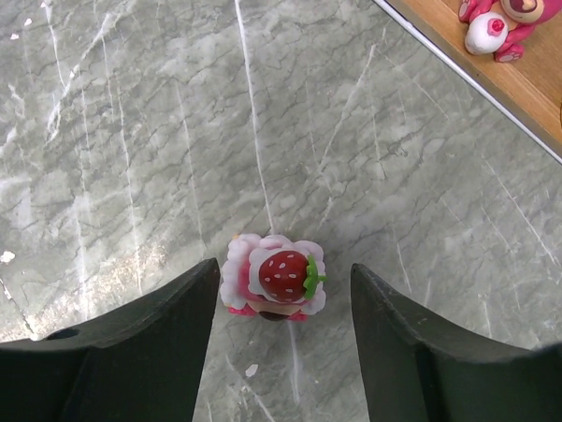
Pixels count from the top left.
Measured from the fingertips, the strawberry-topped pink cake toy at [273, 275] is 7 millimetres away.
